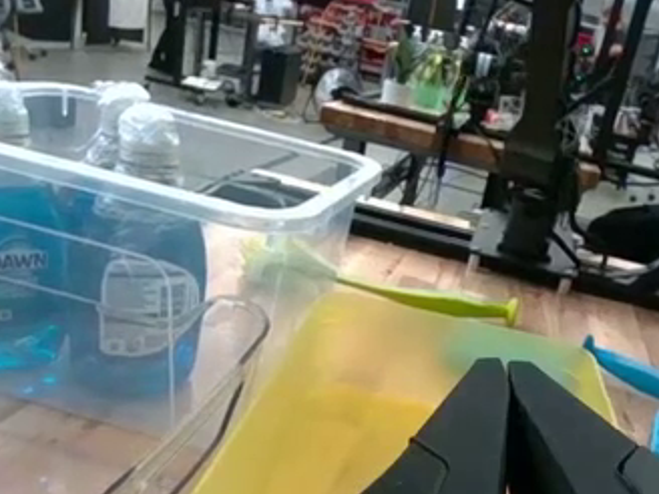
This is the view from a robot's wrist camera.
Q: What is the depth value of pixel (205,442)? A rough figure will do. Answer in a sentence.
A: From the look of it, pixel (205,442) is 0.39m from the camera.
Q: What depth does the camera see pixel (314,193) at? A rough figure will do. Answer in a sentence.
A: Measured from the camera, pixel (314,193) is 0.47m away.
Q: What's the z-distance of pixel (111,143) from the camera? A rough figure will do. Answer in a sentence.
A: The camera depth at pixel (111,143) is 0.43m.
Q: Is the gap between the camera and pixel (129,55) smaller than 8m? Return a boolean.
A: true
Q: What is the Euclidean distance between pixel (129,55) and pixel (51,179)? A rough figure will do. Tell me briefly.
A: Straight-line distance, pixel (129,55) to pixel (51,179): 4.96m.
